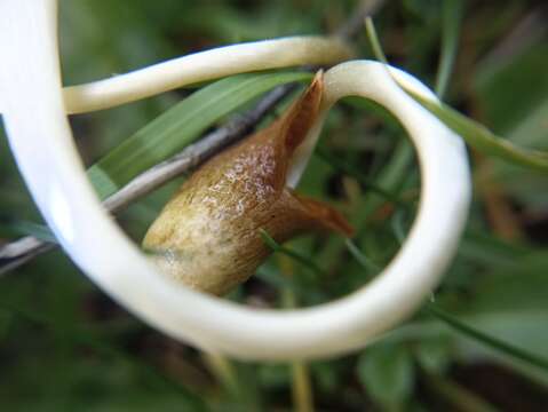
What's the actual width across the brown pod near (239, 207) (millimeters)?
6 mm
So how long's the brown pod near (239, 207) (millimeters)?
14 mm
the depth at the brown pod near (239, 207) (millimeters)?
66 mm
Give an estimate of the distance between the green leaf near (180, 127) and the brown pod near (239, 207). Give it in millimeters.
7 mm
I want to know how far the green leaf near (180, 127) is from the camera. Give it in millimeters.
70 mm
